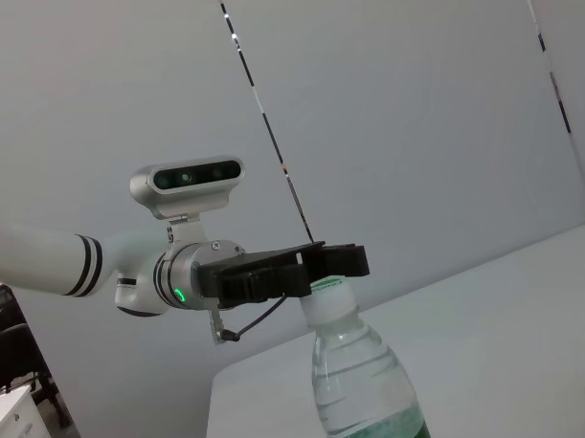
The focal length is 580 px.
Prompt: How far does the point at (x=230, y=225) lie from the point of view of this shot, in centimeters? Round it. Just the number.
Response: 82

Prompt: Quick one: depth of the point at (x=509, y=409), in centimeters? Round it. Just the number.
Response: 48

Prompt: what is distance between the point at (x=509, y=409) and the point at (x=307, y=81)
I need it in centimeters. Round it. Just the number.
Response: 50

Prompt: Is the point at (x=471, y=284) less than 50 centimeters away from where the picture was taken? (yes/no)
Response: no

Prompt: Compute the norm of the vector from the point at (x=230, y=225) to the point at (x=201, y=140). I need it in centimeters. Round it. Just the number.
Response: 12

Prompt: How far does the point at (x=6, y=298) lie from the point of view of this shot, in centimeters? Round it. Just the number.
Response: 344

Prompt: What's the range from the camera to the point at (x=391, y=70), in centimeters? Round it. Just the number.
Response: 81

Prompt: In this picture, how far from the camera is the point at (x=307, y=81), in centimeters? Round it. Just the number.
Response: 80

